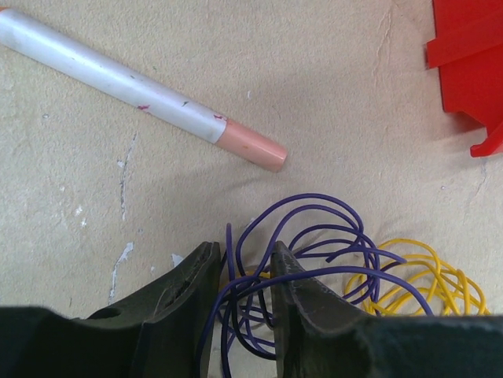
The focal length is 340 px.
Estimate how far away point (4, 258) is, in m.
0.128
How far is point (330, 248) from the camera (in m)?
0.172
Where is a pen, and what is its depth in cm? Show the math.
Pixel: (21, 33)
Edge pixels: (123, 101), (137, 72)
Size in the image = √((137 − 123)² + (101 − 72)²) = 32 px
Real size ≈ 1.2 cm
Distance = focal length × real size / size in the image = 340 × 1.2 / 32 = 12.8 cm
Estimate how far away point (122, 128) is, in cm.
13.9
